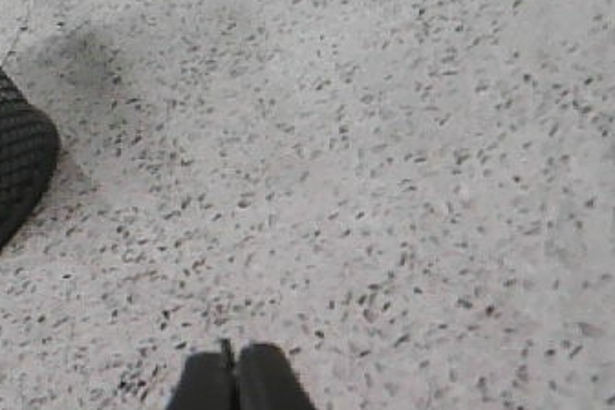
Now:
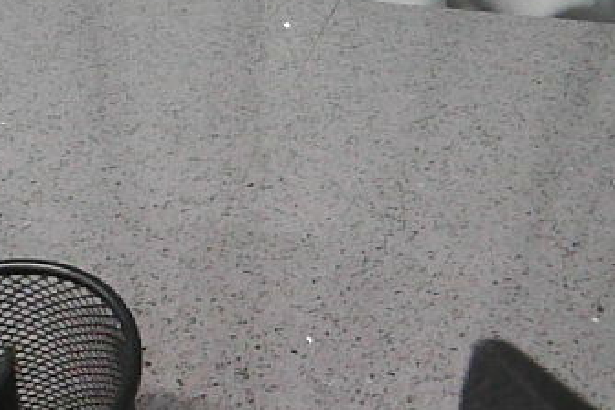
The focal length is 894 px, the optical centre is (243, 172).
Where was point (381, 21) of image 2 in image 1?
out of view
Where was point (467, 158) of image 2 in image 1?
out of view
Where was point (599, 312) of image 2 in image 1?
out of view
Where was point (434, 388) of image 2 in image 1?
out of view
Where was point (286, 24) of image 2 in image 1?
out of view
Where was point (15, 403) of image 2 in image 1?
on the gripper
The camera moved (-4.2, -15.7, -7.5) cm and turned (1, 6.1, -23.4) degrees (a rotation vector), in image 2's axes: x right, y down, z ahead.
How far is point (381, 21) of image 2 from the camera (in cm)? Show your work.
Same point in image 1: out of view, so can't triangulate
Depth ~ 59.0 cm
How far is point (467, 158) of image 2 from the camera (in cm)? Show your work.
Same point in image 1: out of view, so can't triangulate
Depth ~ 47.3 cm
